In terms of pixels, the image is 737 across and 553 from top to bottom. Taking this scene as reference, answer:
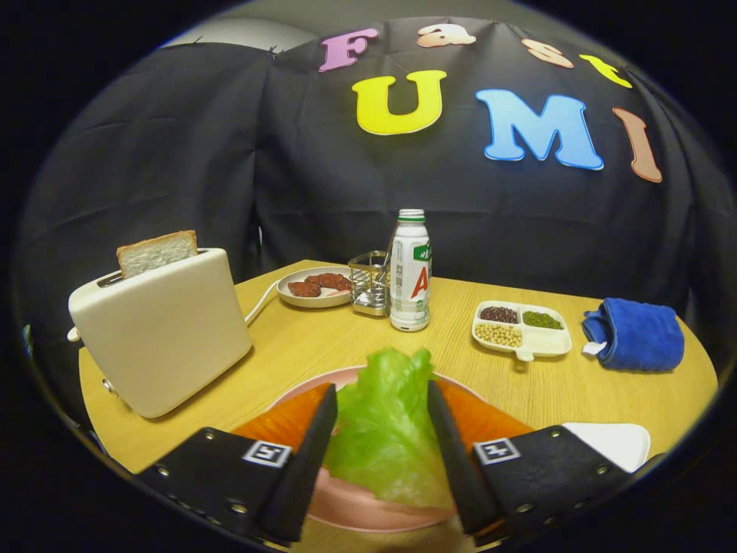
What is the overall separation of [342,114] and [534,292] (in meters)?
0.81

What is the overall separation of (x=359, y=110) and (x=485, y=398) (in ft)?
2.83

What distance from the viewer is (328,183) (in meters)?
0.72

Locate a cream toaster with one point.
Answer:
[163, 330]

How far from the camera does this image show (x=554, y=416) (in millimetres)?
153

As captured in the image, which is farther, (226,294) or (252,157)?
(252,157)

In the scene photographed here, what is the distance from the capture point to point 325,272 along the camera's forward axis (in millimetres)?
611

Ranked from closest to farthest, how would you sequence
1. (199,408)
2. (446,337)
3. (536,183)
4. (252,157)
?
1. (199,408)
2. (446,337)
3. (536,183)
4. (252,157)

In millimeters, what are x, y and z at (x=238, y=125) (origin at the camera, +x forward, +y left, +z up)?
(661, 510, 660)

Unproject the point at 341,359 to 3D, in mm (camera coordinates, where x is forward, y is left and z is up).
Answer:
(302, 36, -122)

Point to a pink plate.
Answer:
(350, 511)

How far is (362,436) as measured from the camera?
4.30 inches

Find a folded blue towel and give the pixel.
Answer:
[636, 336]

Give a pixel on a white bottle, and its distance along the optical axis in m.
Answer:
(411, 272), 0.328 m

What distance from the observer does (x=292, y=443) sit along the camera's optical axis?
0.240 ft

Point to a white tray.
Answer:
[616, 441]

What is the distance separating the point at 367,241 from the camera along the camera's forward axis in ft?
2.38

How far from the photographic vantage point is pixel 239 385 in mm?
241

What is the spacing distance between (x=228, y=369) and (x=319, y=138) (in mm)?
779

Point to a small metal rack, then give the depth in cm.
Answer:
(370, 283), 40.1 cm

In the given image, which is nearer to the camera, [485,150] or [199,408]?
[199,408]

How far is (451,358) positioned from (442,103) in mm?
721

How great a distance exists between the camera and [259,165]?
2.653 ft
